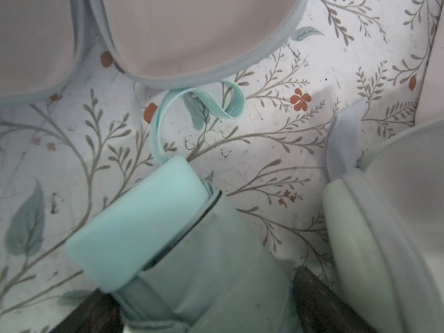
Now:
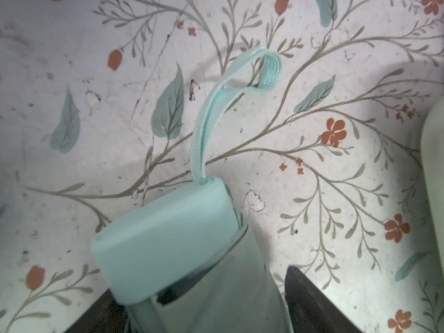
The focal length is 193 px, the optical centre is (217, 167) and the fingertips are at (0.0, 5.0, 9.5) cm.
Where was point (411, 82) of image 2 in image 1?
[289, 170]
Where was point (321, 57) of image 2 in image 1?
[196, 157]
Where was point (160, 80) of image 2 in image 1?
[15, 197]
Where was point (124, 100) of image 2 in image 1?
out of view
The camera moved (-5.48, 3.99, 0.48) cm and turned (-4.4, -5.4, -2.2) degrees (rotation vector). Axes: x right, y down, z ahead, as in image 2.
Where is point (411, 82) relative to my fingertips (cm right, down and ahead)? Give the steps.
In image 1: (289, 170)
Lens distortion: small
Corrected for the turn = (289, 170) rotated by (4.4, 5.4, 2.2) degrees = (311, 158)
Disparity in x = 311 - 411 = -100 px
Pixels from centre = 311 - 217 = 94 px
Depth = (focal length * move right - pixels from centre * move ahead) / disparity = (193 * (-5.48) - 94 * 0.48) / (-100) = (-1057.64 - 45.12) / (-100) = -1102.76 / (-100) = 11.0 cm
Right of the camera ≈ 11.1 cm
Down from the camera ≈ -4.6 cm
Offset = (right, down, depth) - fingertips = (11.1, -4.6, 11.0) - (0.0, 5.0, 9.5) = (11.1, -9.6, 1.5) cm
Would closing now pinch that exact spot? no
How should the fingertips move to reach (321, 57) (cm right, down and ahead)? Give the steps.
In image 1: (196, 157)
Lens distortion: small
Corrected for the turn = (196, 157) rotated by (4.4, 5.4, 2.2) degrees = (215, 142)
Disparity in x = 215 - 321 = -106 px
Pixels from centre = 215 - 217 = -2 px
Depth = (focal length * move right - pixels from centre * move ahead) / disparity = (193 * (-5.48) - (-2) * 0.48) / (-106) = (-1057.64 - (-0.96)) / (-106) = -1056.68 / (-106) = 10.0 cm
Right of the camera ≈ 5.4 cm
Down from the camera ≈ -5.4 cm
Offset = (right, down, depth) - fingertips = (5.4, -5.4, 10.0) - (0.0, 5.0, 9.5) = (5.4, -10.4, 0.5) cm
Would closing now pinch that exact spot? no
